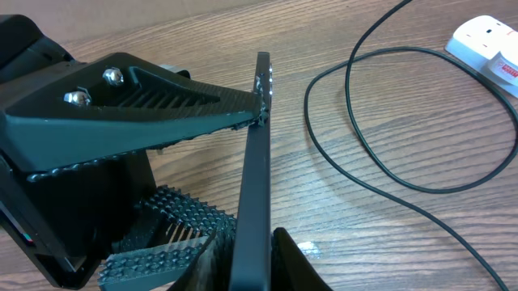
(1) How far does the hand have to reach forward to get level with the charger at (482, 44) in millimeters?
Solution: 266
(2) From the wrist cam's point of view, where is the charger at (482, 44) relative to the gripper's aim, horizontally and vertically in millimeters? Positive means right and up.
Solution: (271, 51)
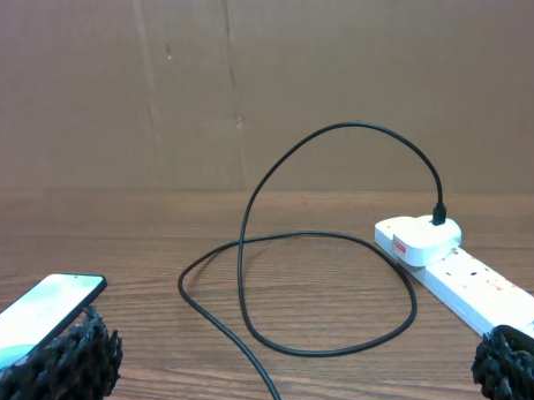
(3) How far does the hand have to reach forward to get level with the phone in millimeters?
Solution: 223
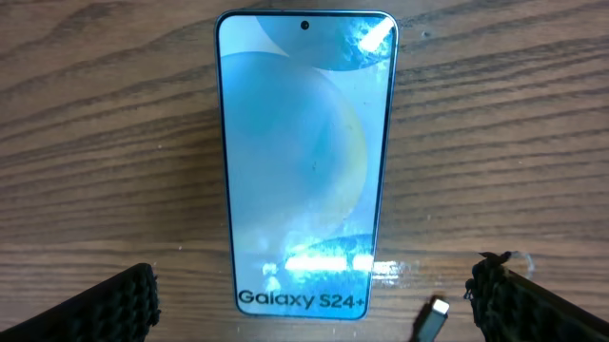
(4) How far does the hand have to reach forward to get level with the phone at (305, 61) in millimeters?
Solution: 65
